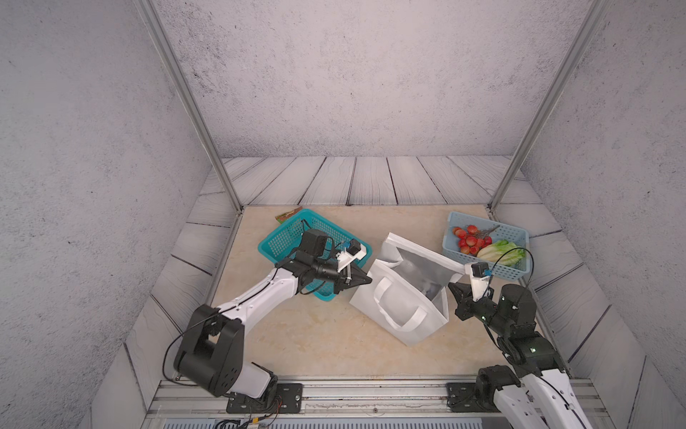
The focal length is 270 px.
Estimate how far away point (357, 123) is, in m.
0.976
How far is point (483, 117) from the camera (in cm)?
95.8
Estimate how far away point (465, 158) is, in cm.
109.1
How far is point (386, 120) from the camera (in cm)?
97.0
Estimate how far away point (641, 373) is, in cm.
63.8
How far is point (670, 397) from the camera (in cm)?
58.0
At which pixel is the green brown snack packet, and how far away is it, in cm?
(280, 218), 117.5 cm
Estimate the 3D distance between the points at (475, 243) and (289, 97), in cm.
86.7
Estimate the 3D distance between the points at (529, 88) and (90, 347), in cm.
137.0
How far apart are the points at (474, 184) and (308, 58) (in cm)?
83.3
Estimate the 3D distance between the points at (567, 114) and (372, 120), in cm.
61.7
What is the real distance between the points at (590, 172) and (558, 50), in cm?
37.6
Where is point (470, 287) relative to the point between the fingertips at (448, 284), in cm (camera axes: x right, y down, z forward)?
1.6, -1.7, -10.4
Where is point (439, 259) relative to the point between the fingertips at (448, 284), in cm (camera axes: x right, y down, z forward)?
-4.4, -8.0, -5.6
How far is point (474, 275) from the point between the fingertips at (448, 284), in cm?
12.1
